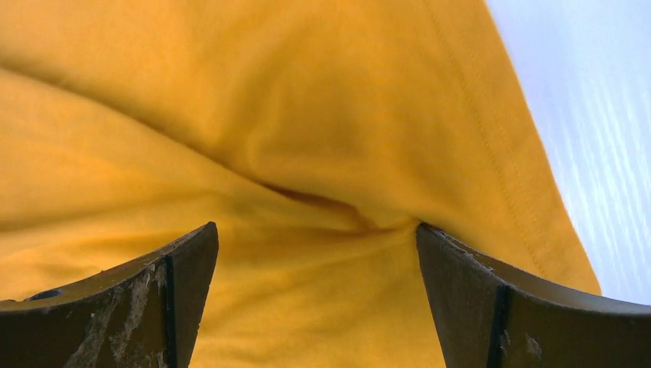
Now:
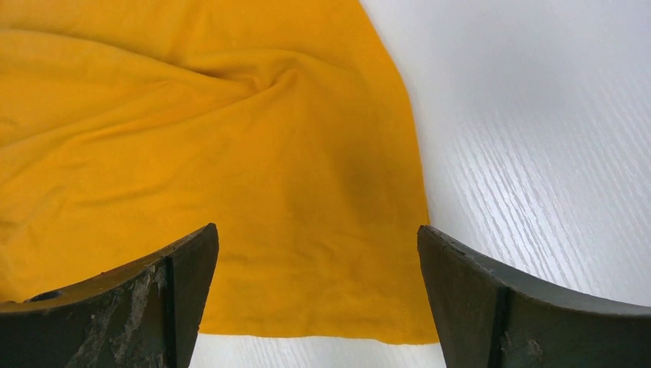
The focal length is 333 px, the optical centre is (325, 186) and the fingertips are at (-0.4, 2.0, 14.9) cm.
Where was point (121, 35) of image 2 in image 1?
[138, 96]
